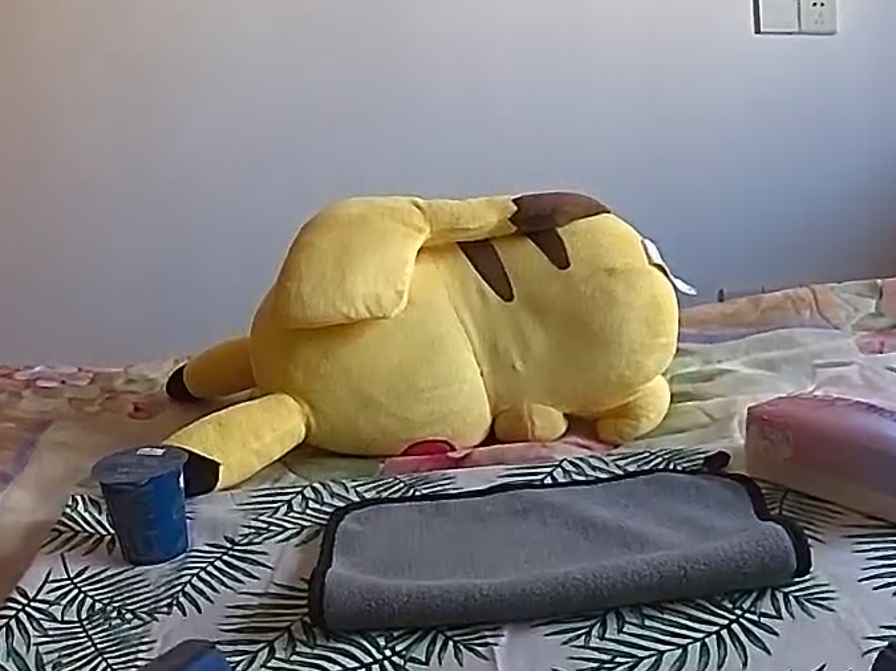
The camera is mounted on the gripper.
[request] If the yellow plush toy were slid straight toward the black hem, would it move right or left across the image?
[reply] Left
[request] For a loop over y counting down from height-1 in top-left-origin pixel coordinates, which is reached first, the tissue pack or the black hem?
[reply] The black hem
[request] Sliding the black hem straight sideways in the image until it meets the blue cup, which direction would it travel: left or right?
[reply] Left
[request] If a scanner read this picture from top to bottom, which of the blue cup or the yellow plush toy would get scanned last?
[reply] The blue cup
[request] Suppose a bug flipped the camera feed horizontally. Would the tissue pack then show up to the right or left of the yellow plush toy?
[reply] Left
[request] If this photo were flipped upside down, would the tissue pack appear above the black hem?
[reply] No
